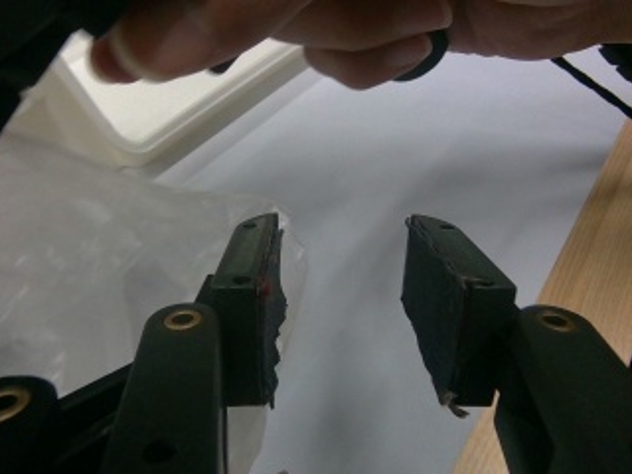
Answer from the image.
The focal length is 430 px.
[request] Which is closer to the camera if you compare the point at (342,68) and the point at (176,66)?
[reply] the point at (176,66)
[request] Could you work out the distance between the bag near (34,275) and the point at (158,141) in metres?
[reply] 0.085 m
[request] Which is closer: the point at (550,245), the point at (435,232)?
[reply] the point at (435,232)
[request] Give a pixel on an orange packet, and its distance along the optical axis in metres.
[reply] I can't tell, because I don't see any orange packet.
